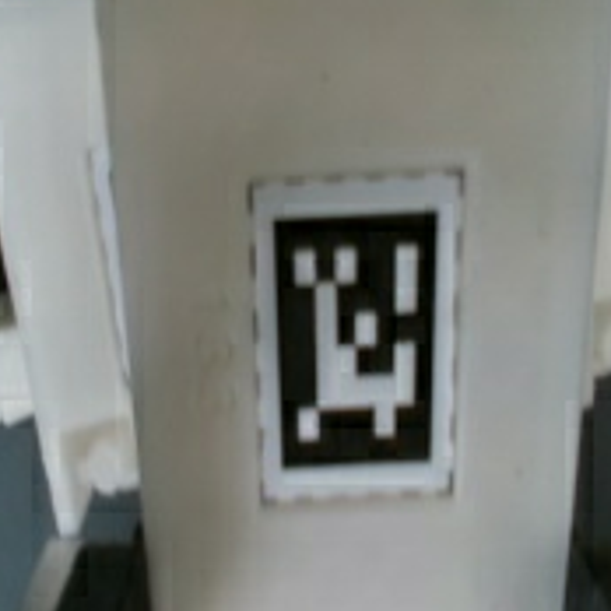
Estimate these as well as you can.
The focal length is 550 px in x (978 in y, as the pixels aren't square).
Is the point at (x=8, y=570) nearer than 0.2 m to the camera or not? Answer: nope
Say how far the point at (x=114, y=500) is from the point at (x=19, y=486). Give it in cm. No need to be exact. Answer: 4 cm
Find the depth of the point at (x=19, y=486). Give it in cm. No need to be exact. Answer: 24 cm
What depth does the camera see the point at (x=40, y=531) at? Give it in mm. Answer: 247 mm
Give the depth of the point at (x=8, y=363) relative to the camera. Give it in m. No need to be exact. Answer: 0.20 m
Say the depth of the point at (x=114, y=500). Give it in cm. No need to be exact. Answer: 25 cm
